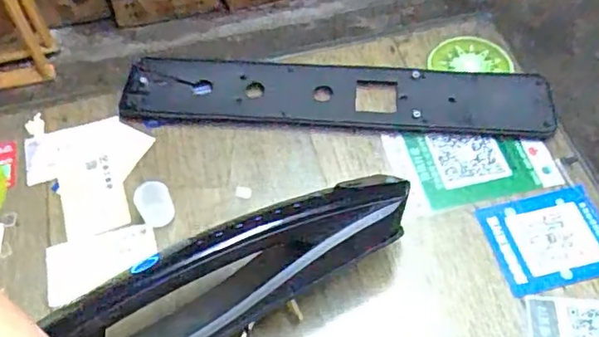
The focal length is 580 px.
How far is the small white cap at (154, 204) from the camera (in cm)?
49.2
